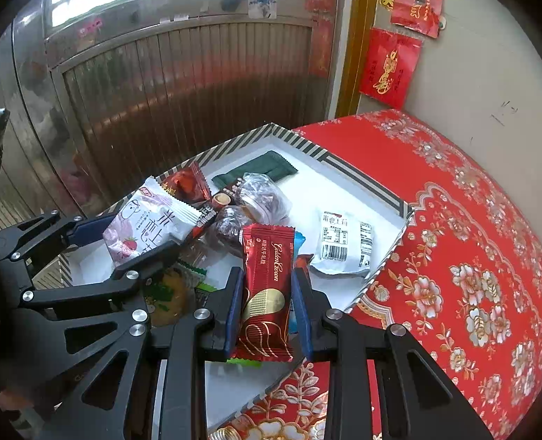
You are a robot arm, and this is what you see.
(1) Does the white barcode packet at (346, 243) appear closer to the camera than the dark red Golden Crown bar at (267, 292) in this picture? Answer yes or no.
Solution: no
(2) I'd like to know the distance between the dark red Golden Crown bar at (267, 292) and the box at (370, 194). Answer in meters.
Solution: about 0.177 meters
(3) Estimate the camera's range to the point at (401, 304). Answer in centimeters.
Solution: about 16.8 centimeters
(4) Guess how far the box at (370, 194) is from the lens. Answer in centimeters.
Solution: about 22.7 centimeters
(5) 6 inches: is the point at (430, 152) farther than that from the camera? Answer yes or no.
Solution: yes
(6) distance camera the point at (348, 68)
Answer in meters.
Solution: about 0.526 meters
